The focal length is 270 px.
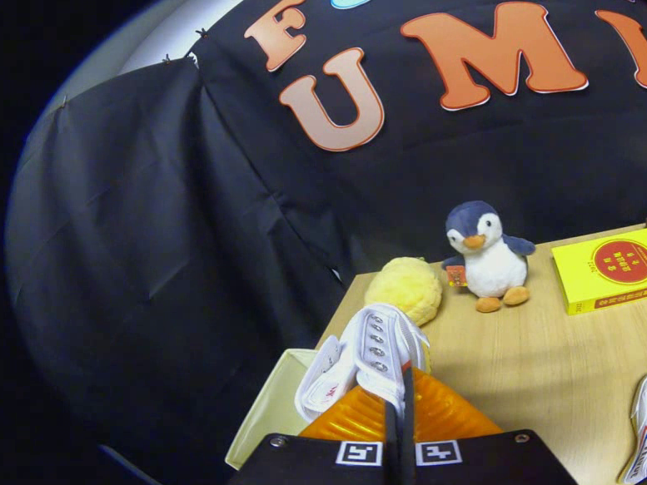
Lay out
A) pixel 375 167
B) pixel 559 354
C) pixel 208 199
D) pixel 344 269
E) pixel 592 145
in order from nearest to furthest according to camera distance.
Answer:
pixel 559 354, pixel 592 145, pixel 375 167, pixel 208 199, pixel 344 269

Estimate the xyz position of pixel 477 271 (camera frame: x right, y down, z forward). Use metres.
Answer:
(0.266, 0.058, 0.420)

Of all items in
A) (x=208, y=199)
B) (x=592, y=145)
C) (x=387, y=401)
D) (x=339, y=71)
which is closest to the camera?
(x=387, y=401)

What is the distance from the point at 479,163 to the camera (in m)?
0.55

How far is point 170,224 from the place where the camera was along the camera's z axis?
815 millimetres

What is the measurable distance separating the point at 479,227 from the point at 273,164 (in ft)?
2.48

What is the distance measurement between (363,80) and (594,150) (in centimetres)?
58.7

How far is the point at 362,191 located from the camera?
2.718 feet

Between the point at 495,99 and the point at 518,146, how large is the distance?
0.451 feet

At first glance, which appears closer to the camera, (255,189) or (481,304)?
(481,304)

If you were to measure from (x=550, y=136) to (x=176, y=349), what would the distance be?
3.874ft

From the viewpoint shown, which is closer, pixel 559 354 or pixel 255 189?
pixel 559 354

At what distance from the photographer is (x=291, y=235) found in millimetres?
1021

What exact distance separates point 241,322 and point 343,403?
0.88m

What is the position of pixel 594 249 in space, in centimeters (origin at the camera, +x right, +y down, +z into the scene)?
(49.6, 0.6, 32.5)

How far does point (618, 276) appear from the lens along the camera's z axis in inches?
9.61

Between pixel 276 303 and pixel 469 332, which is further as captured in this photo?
pixel 276 303

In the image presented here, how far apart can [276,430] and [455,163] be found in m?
0.73

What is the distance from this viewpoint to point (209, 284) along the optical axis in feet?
2.82

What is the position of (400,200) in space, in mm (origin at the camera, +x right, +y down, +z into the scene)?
(217, -144, 762)

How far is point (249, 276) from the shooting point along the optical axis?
3.266 ft

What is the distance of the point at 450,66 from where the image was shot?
43.5 cm

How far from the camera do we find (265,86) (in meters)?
0.76
